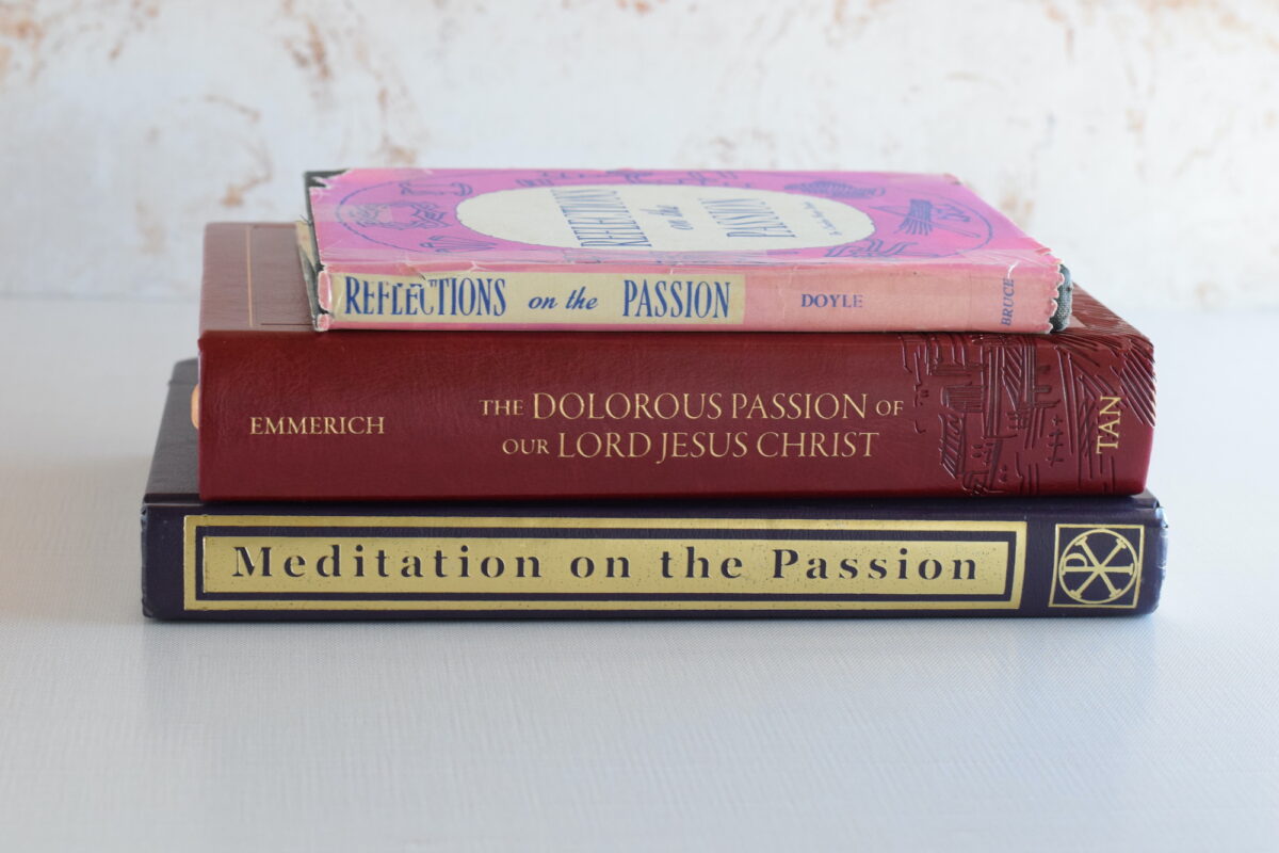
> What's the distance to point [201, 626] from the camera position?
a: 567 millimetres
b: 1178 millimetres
a
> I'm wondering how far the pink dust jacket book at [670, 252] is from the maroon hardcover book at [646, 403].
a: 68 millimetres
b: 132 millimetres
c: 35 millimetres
c
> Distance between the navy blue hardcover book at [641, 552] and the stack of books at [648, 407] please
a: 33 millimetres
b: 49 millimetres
a
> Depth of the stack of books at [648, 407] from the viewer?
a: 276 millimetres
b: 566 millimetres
b
